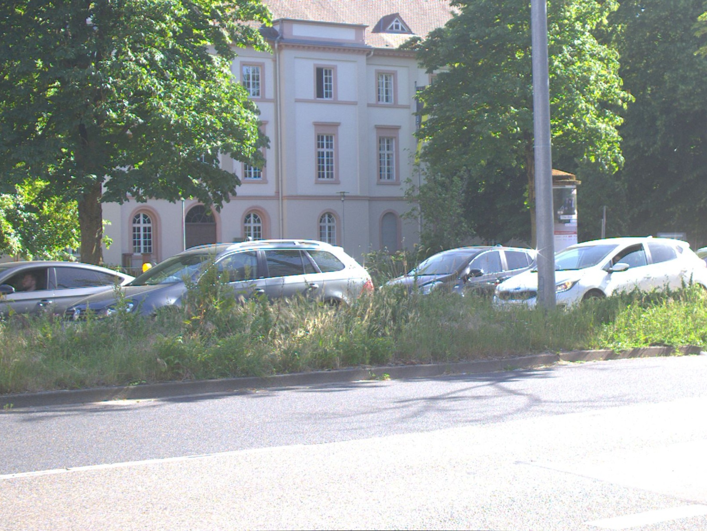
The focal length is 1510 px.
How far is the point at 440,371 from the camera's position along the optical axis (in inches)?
675

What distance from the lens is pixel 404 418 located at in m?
13.5

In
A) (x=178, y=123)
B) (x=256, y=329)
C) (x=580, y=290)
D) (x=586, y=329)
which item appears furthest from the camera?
(x=178, y=123)

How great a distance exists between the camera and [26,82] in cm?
4297

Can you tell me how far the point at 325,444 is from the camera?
11778 millimetres

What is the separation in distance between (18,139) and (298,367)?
2016cm

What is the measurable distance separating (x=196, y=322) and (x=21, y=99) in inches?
814

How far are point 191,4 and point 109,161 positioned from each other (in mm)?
4369

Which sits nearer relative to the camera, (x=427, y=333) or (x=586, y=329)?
(x=427, y=333)

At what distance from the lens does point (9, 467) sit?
34.7 feet

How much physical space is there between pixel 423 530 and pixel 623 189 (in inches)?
1944

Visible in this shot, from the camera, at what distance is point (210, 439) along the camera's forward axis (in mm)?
11952

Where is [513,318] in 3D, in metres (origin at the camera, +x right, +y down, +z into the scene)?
(2.03, 0.66, 19.20)

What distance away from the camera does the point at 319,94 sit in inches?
3116

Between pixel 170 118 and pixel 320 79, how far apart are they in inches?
1790

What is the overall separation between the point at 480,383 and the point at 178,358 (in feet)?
11.1

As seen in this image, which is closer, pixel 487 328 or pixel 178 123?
pixel 487 328

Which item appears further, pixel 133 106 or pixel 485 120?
pixel 485 120

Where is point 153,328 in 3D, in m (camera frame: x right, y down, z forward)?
(-2.14, 0.67, 16.24)

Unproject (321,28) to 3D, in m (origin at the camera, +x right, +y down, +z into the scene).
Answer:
(-1.67, -12.32, 79.26)

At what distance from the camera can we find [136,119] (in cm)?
4197

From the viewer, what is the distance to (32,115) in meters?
35.3

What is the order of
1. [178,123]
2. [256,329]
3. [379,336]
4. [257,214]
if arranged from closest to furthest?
[256,329] → [379,336] → [178,123] → [257,214]
